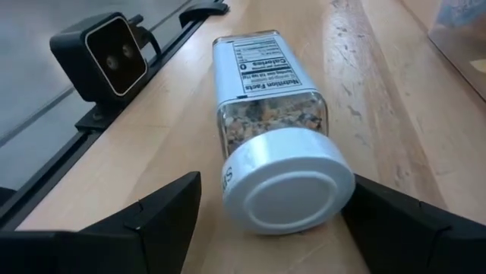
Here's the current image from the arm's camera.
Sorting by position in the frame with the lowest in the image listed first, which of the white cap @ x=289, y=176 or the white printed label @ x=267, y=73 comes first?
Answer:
the white cap
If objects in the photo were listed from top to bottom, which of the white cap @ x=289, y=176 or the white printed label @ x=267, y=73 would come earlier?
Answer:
the white printed label
